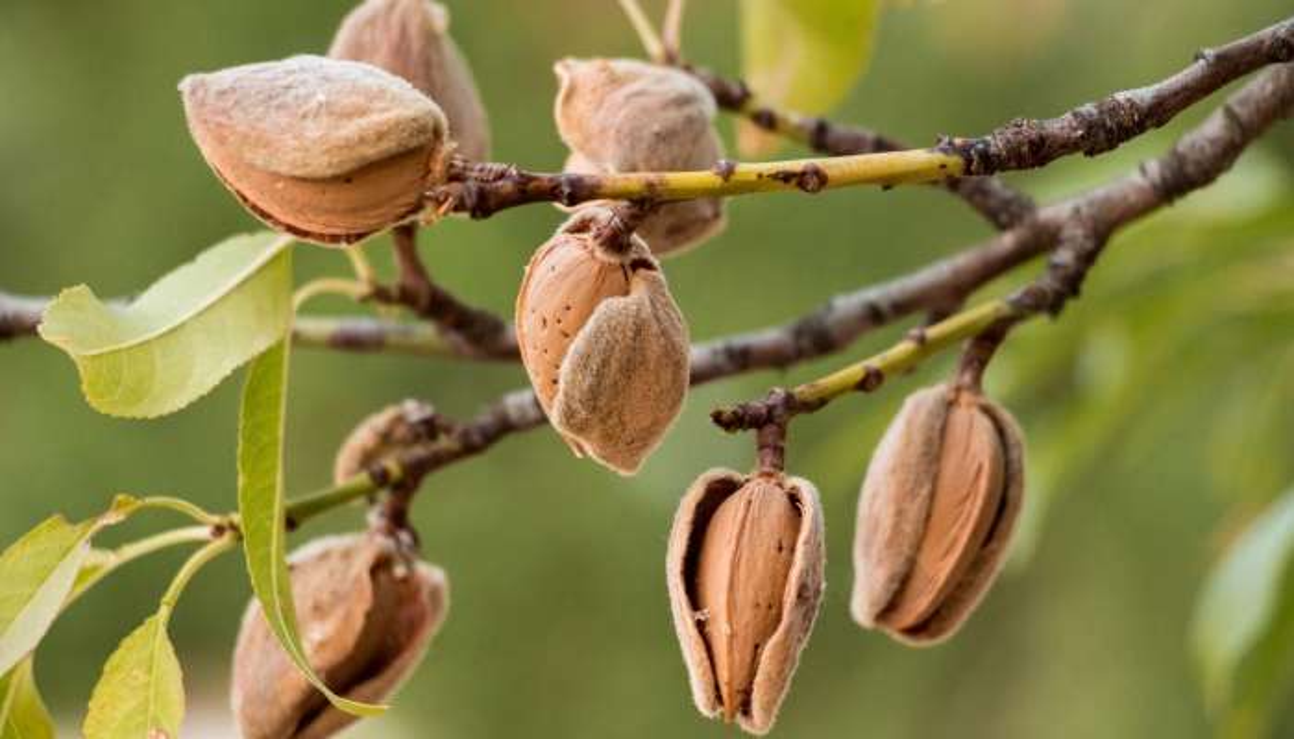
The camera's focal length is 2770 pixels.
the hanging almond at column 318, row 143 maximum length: 4 cm
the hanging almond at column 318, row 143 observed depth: 39 cm
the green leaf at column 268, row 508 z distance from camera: 44 cm
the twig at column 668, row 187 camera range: 38 cm
